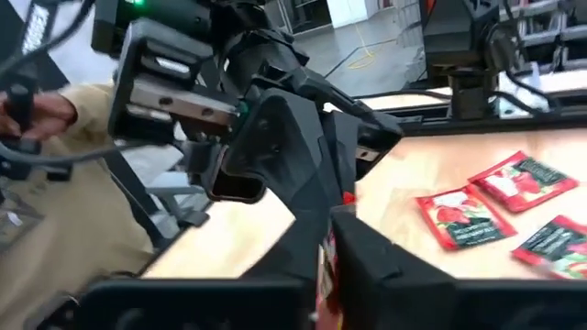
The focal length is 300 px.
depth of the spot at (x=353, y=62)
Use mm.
3410
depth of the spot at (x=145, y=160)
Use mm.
2189
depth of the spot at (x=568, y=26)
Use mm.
1618
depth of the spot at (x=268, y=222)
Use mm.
404
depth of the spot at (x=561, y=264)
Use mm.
228
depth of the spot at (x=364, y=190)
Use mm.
394
